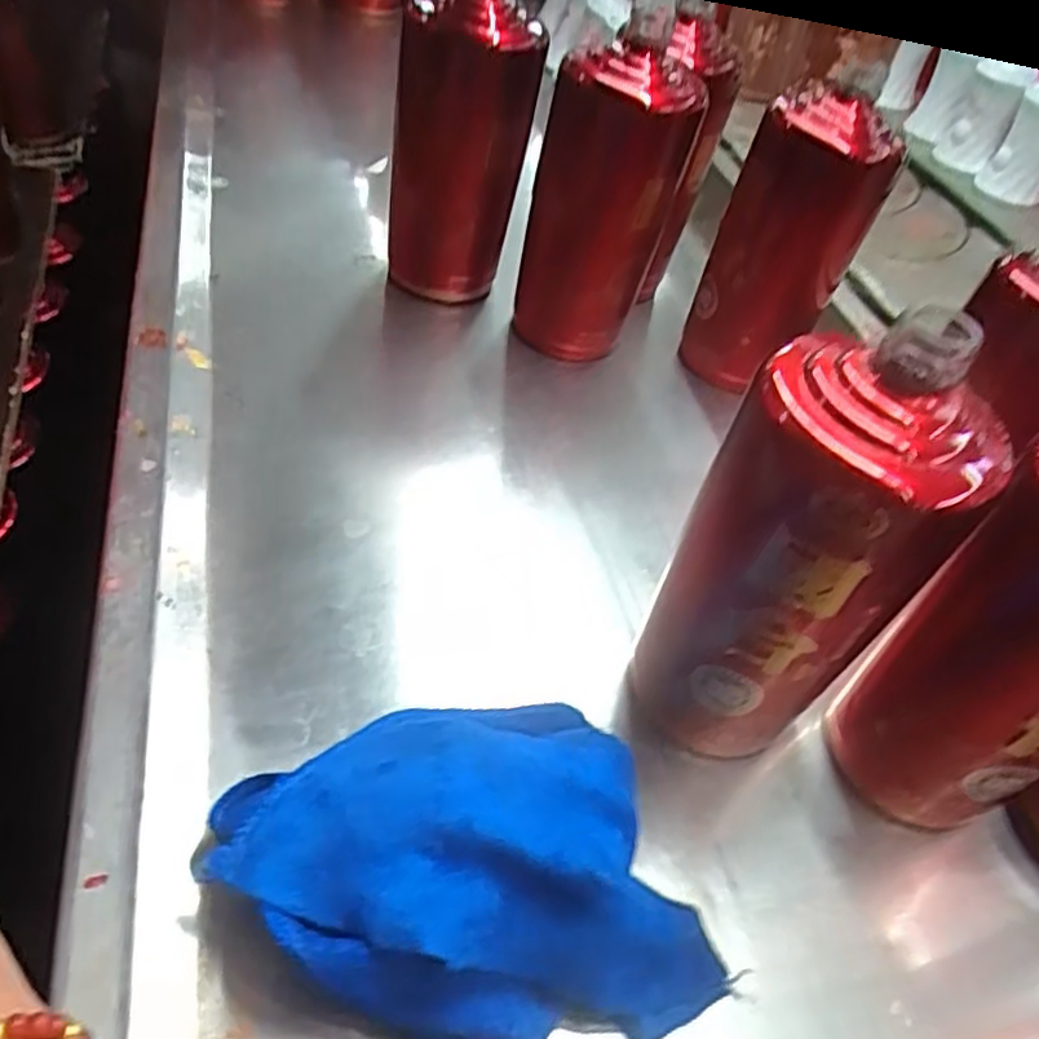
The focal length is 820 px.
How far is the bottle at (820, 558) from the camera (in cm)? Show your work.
Opposite edges: (976, 321), (635, 703)
Real size ~ 18.6 cm
Size in the image = sqrt((976 - 635)**2 + (703 - 321)**2) = 512 px
Distance = focal length * real size / size in the image = 820 * 18.6 / 512 = 29.8 cm
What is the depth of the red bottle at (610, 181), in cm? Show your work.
Opposite edges: (647, 47), (545, 355)
Real size ~ 20.1 cm
Size in the image = sqrt((647 - 545)**2 + (355 - 47)**2) = 324 px
Distance = focal length * real size / size in the image = 820 * 20.1 / 324 = 50.9 cm
